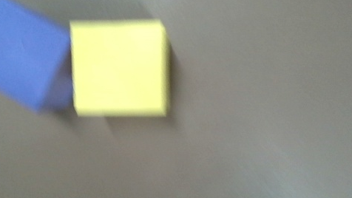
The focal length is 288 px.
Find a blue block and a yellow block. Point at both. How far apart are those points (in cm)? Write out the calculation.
Blue block: pixel (19, 52), depth ≈ 19.9 cm
Yellow block: pixel (120, 67), depth ≈ 19.6 cm
Difference in the image plane ≈ 7.3 cm
Depth difference = 19.9 − 19.6 = 0.3 cm
Straight-line distance = √(difference in the image plane² + depth difference²) = √(7.3² + 0.3²) = 7.3 cm
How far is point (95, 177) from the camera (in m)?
0.273
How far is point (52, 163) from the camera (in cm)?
27.2
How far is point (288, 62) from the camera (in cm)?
24.9
